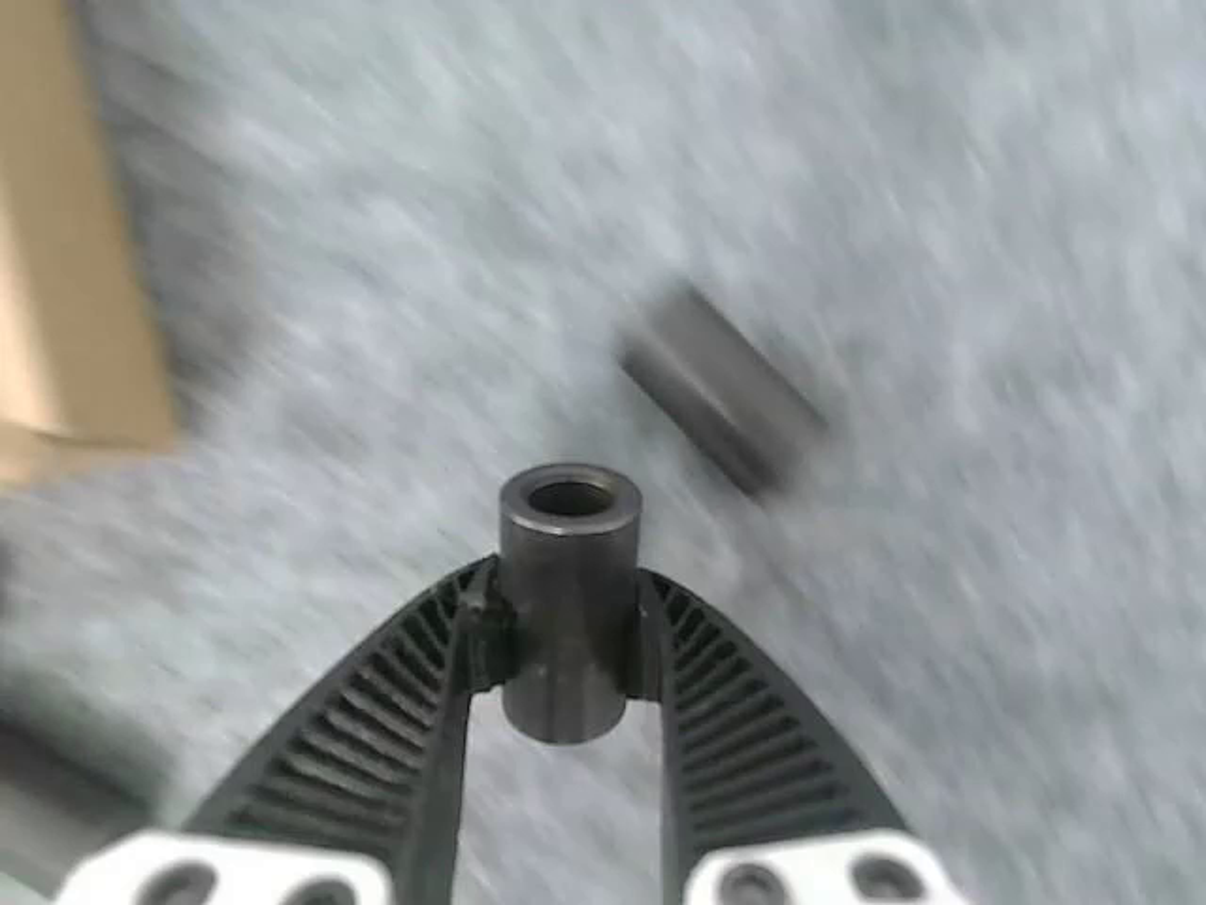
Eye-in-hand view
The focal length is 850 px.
### depth check: the box at pixel (76, 283) vs the upright black sleeve at pixel (568, 604), which is farther
The box.

### Looking at the upright black sleeve at pixel (568, 604), how wide is it? A rough figure will do.
2 cm.

### I'd like the real length of the upright black sleeve at pixel (568, 604), please. A rough figure will do.
4 cm.

